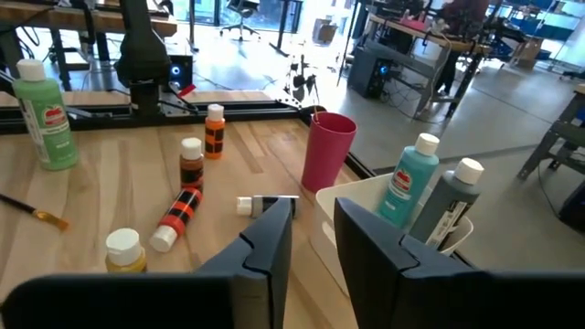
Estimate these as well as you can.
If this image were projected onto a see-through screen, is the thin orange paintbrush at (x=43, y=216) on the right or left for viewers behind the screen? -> right
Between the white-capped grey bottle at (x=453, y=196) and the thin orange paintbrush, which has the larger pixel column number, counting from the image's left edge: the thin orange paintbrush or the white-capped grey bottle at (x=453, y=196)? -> the white-capped grey bottle
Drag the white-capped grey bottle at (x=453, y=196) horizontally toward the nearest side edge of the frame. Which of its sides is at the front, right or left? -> right
